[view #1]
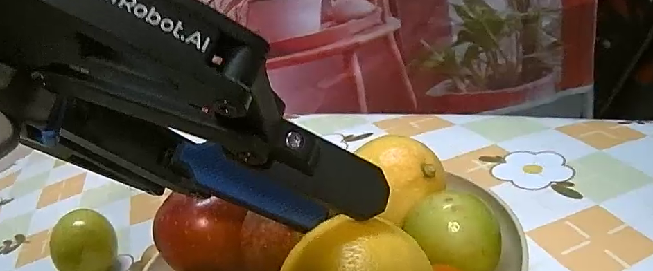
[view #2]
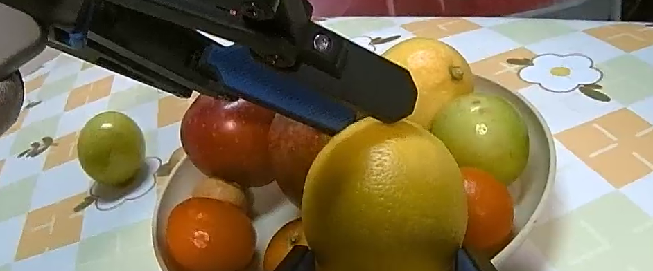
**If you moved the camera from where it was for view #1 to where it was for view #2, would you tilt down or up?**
down

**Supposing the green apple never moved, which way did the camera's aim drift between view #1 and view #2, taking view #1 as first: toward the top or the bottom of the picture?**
the bottom

